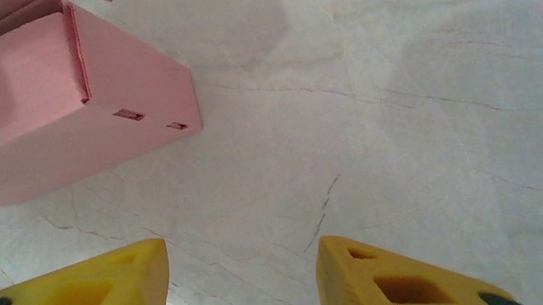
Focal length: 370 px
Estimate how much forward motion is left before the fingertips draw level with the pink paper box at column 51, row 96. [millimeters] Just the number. 56
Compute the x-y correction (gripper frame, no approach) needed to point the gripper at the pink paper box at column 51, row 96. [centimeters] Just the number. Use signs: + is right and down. (-6.8, -2.0)
